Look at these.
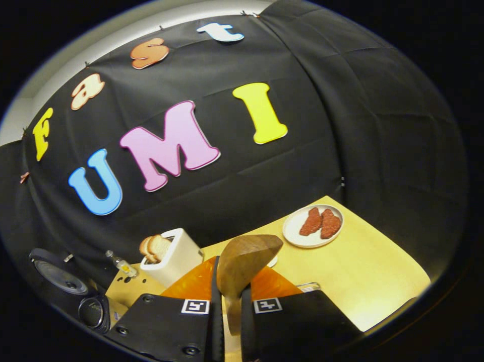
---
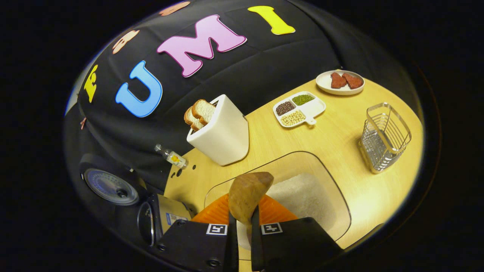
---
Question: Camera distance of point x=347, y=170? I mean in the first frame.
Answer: 0.781 m

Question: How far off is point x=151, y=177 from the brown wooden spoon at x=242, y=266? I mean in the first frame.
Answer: 0.669 m

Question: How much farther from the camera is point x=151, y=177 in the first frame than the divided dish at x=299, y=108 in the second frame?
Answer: 0.251 m

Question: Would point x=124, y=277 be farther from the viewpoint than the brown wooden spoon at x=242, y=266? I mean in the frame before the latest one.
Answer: Yes

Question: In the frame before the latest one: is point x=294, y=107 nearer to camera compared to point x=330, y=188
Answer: Yes

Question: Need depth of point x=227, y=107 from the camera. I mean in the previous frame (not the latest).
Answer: 0.641 m

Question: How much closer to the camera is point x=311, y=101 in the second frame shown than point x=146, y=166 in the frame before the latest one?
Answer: 0.253 m

